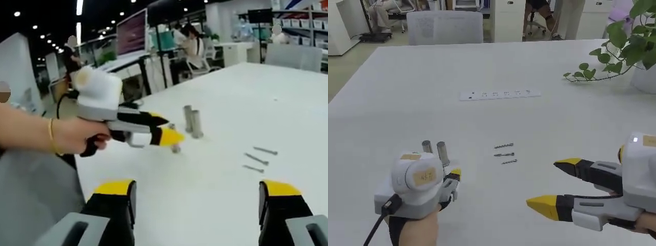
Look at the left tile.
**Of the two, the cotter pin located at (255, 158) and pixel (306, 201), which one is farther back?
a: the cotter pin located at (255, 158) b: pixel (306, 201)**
a

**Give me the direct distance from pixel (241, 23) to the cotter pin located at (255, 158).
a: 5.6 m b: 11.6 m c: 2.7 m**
a

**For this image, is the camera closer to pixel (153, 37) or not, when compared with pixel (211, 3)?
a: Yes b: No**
a

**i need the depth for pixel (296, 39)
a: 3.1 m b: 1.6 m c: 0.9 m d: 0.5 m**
a

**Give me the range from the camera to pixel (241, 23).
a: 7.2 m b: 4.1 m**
b

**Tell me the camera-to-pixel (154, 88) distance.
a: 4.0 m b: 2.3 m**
b

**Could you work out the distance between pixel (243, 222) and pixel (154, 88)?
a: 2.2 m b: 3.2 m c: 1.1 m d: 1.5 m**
a

